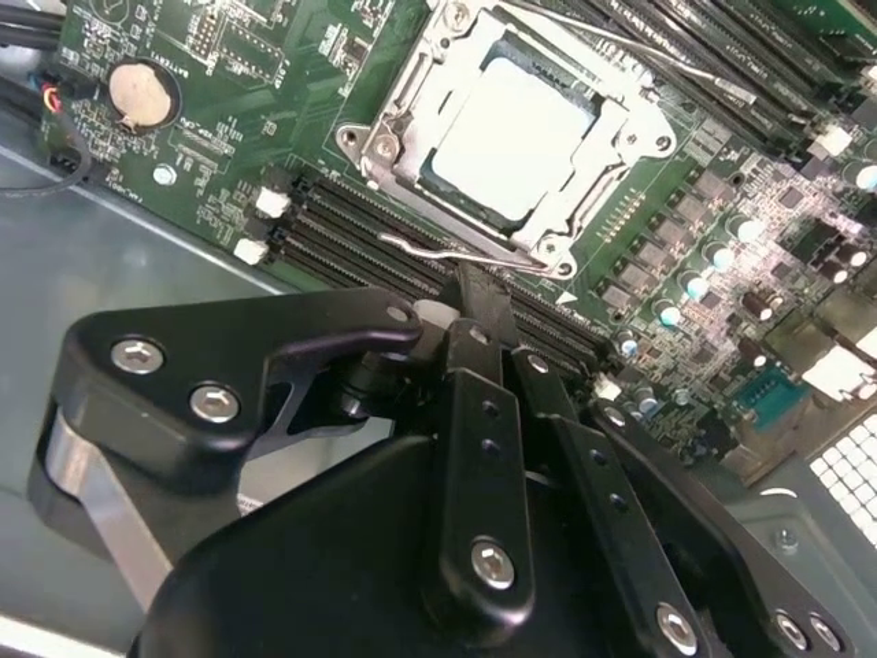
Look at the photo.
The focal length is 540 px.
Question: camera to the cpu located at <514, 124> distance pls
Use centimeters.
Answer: Maybe 18.1cm.

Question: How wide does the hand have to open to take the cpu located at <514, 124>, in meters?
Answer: I'd put it at 0.044m.

